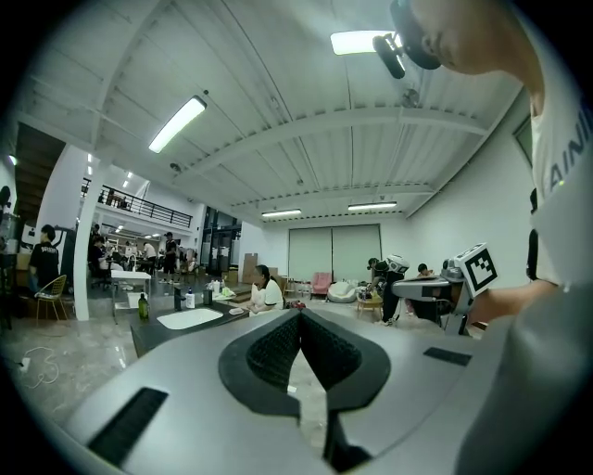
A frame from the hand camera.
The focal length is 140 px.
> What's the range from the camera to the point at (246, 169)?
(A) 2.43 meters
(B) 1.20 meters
(A) 2.43 meters
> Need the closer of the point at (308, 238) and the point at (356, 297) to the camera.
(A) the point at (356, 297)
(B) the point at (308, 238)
(A) the point at (356, 297)
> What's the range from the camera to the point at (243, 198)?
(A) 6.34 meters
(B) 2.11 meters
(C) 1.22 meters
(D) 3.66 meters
(D) 3.66 meters
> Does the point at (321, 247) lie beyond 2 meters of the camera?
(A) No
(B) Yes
(B) Yes
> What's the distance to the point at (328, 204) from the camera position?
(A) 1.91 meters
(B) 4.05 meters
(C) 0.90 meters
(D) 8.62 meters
(B) 4.05 meters
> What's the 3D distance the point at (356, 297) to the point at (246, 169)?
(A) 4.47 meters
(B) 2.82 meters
(A) 4.47 meters
